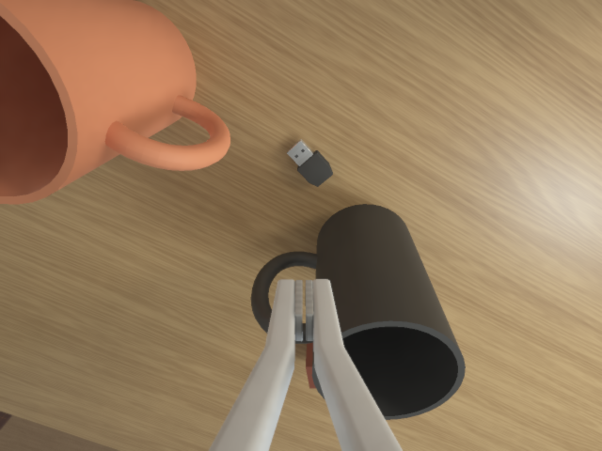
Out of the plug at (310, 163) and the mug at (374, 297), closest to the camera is the mug.
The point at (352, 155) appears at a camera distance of 22 cm.
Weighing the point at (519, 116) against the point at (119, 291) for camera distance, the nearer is the point at (519, 116).
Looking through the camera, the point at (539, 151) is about 21 cm away.
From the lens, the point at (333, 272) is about 18 cm away.
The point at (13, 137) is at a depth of 14 cm.
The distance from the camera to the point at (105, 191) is 24 cm.
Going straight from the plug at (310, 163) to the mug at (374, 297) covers 10 cm.
